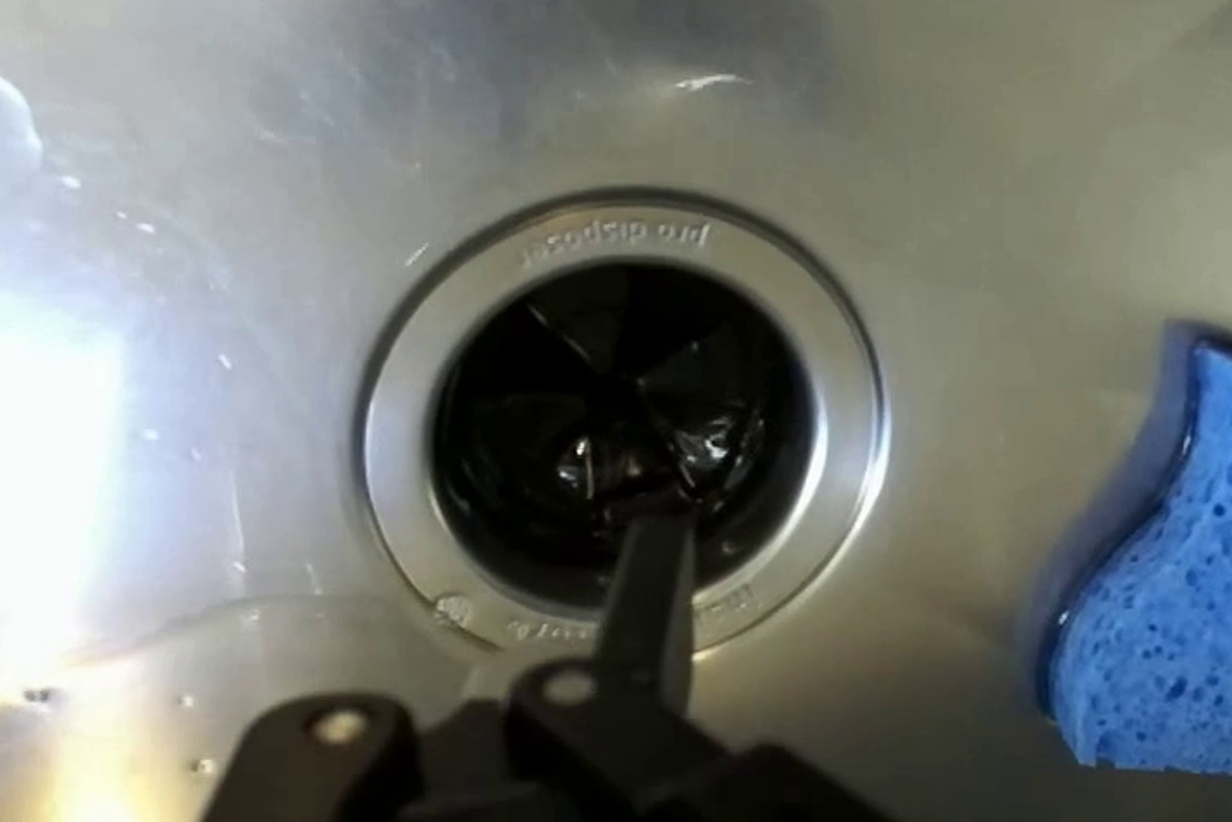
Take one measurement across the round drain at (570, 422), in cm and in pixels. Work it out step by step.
Actual size ≈ 11.6 cm
Opposite edges: (366, 421), (881, 425)
Size in the image = sqrt((881 - 366)^2 + (425 - 421)^2) = 515 px
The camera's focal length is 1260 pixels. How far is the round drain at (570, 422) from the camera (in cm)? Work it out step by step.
Distance from the camera = focal length * actual size / size in the image = 1260 * 11.6 / 515 = 28.4 cm
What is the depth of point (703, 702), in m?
0.32
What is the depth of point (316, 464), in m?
0.26
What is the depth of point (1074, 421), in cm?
31.2
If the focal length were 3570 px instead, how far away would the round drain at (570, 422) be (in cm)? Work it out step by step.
Distance from the camera = focal length * actual size / size in the image = 3570 * 11.6 / 515 = 80.4 cm
